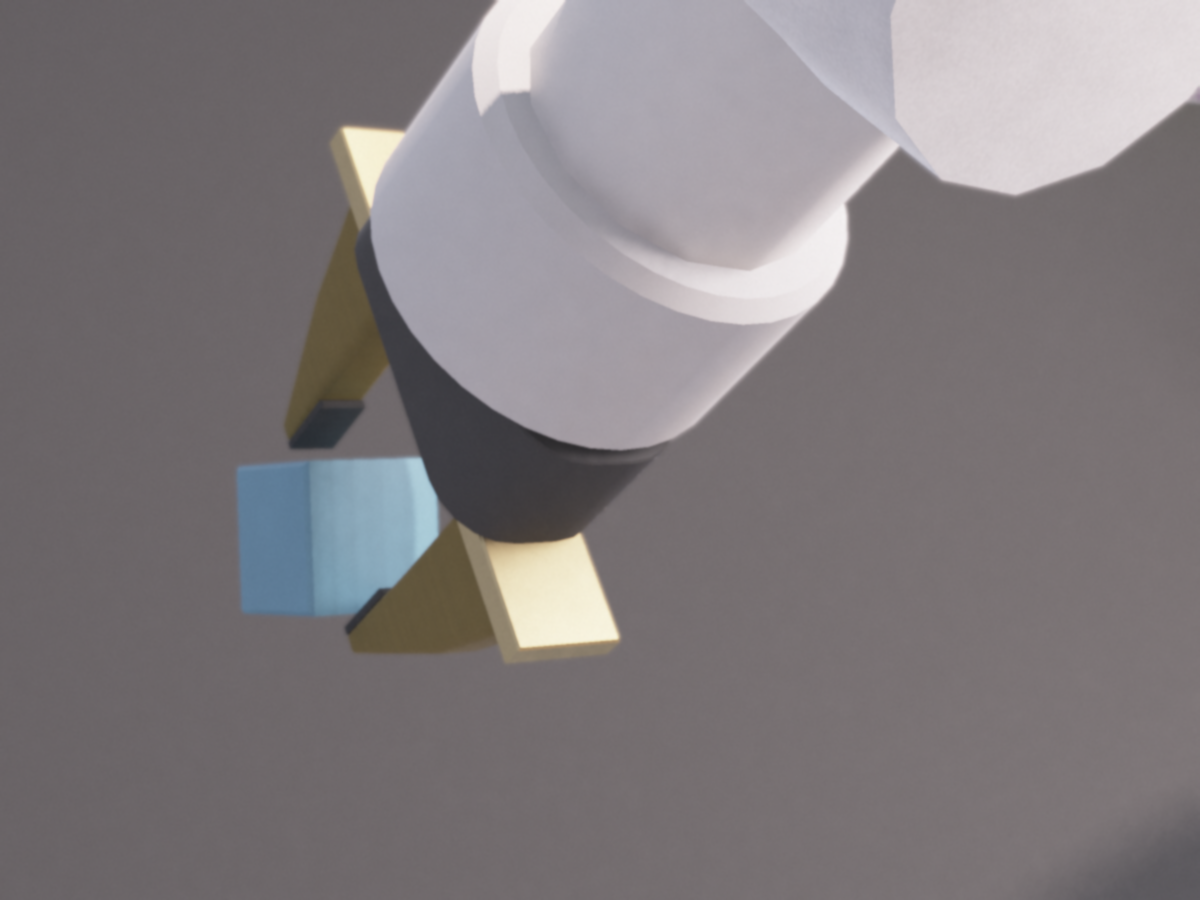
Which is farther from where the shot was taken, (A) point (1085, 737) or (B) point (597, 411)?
(A) point (1085, 737)

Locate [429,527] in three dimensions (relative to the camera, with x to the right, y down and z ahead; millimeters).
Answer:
(-36, 16, 449)

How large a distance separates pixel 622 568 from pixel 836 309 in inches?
6.86

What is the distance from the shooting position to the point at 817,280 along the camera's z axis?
14.04 inches

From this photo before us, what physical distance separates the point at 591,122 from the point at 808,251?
0.162ft

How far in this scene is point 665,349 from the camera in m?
0.346

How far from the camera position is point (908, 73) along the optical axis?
0.276 metres

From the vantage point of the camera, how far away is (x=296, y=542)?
435 millimetres

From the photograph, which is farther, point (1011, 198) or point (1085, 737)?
point (1011, 198)

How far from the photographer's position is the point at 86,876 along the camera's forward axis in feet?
2.057

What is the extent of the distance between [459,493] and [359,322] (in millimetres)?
64

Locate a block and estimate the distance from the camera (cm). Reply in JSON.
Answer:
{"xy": [329, 532], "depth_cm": 43.5}

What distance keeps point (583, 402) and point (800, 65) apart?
0.075 metres

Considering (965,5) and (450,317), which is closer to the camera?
(965,5)

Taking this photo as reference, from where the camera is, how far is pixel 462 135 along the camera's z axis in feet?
1.126

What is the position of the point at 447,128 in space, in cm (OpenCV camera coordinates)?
(-2.5, -5.3, 34.8)

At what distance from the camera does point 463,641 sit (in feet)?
1.323

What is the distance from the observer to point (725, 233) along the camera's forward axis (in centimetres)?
33.6
